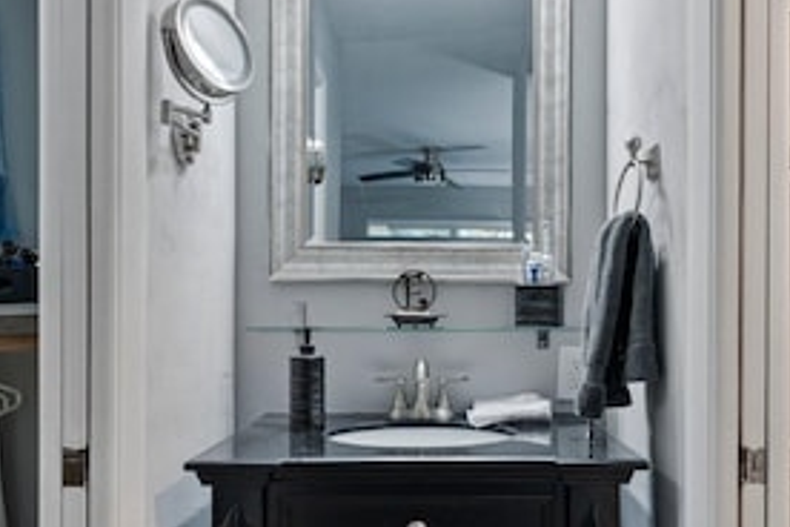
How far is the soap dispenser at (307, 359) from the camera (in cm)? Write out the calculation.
Edge pixels: (304, 303), (303, 432)
Physical span ~ 29.0 cm
Span in the image = sqrt((304 - 303)**2 + (432 - 303)**2) = 129 px
Focal length ~ 920 px
Distance = focal length * physical span / span in the image = 920 * 29.0 / 129 = 206.8 cm
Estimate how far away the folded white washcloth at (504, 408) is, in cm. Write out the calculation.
Edge pixels: (465, 415), (552, 406)
Physical span ~ 21.0 cm
Span in the image = sqrt((552 - 465)**2 + (415 - 406)**2) = 87 px
Distance = focal length * physical span / span in the image = 920 * 21.0 / 87 = 222.1 cm
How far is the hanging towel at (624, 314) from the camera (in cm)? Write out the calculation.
Edge pixels: (637, 210), (616, 407)
Physical span ~ 37.9 cm
Span in the image = sqrt((637 - 616)**2 + (407 - 210)**2) = 198 px
Distance = focal length * physical span / span in the image = 920 * 37.9 / 198 = 176.1 cm
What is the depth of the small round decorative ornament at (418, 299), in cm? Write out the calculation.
Edge pixels: (415, 269), (415, 328)
Physical span ~ 15.2 cm
Span in the image = 328 - 269 = 59 px
Distance = focal length * physical span / span in the image = 920 * 15.2 / 59 = 237.0 cm
